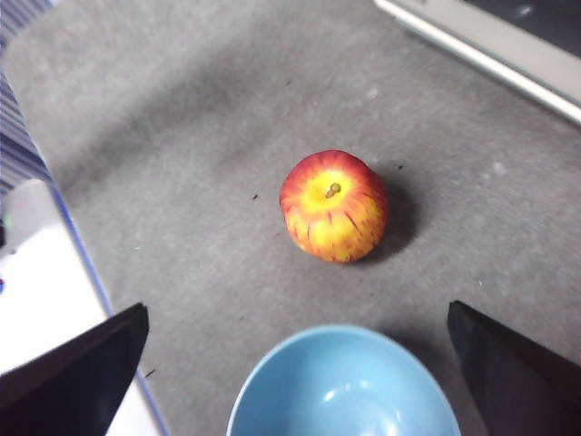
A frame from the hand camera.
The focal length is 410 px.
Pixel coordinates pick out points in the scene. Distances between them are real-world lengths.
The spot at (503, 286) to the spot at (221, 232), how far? 215 mm
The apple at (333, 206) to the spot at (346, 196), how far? 10 mm
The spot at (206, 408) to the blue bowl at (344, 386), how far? 101 mm
